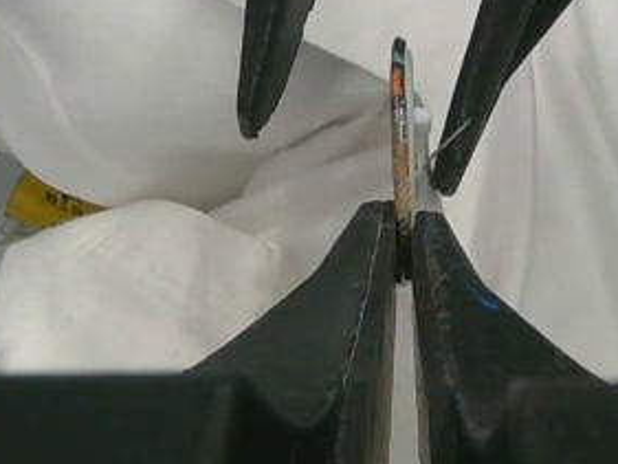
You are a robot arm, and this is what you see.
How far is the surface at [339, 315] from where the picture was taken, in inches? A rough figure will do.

Around 4 in.

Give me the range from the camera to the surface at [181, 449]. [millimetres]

Depth: 38 mm.

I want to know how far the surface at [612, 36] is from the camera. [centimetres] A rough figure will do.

49 cm.

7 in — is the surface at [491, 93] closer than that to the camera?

Yes

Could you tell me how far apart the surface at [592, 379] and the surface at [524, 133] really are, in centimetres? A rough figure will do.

It's about 38 cm.

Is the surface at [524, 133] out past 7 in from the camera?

Yes

